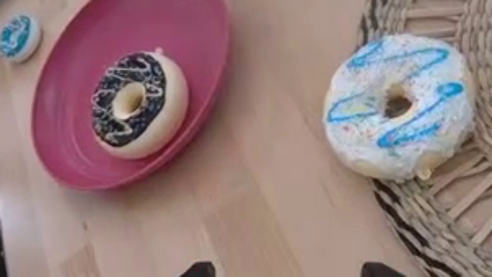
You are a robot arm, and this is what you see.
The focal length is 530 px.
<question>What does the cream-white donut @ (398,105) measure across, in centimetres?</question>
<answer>7.9 cm</answer>
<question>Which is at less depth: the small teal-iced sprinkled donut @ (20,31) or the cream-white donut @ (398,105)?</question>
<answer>the cream-white donut</answer>
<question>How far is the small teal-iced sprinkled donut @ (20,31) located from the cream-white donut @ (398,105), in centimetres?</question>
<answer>41.6 cm</answer>
